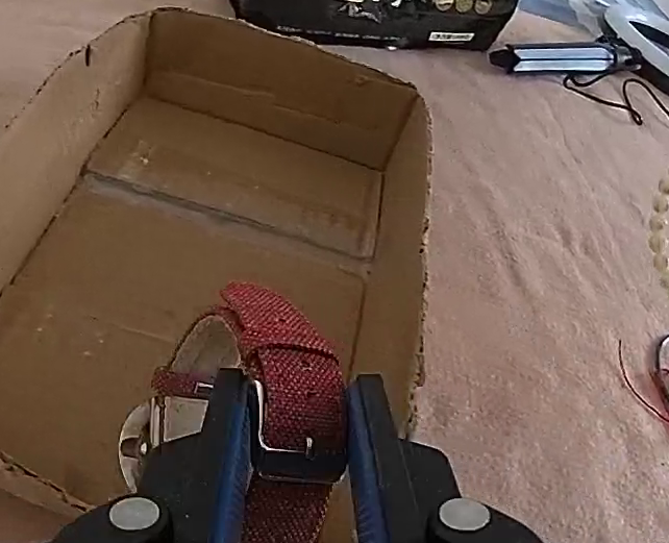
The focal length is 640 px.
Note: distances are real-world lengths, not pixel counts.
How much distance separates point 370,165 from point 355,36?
0.524 feet

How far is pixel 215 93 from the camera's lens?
361 millimetres

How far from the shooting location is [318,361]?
12.0 centimetres

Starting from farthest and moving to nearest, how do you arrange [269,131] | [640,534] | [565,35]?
[565,35] → [269,131] → [640,534]

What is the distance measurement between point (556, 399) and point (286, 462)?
23.5 centimetres

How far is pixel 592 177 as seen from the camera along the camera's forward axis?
1.501ft

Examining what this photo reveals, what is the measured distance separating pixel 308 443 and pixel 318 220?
231 millimetres

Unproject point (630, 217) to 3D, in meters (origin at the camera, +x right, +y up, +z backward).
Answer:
(0.218, 0.037, -0.436)

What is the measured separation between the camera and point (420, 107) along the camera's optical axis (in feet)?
1.090

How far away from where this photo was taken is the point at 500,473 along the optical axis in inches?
10.74

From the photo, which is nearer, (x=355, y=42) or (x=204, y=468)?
(x=204, y=468)

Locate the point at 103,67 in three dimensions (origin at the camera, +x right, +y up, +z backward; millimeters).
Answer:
(-119, 105, -306)

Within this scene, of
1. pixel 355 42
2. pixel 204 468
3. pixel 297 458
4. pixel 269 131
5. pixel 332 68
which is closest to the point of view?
pixel 204 468

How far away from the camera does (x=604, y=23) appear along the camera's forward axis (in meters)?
0.709

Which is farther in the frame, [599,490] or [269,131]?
[269,131]

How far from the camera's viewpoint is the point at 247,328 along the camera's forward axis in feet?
0.409

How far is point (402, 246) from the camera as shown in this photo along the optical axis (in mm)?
288

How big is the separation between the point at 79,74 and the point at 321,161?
5.79 inches

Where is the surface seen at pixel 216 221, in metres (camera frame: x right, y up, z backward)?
(-0.058, 0.025, -0.314)

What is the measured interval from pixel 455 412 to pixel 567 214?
19.0cm

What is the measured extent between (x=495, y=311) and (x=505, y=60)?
0.909ft

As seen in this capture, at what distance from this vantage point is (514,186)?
418 millimetres

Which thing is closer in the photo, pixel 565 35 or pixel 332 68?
pixel 332 68
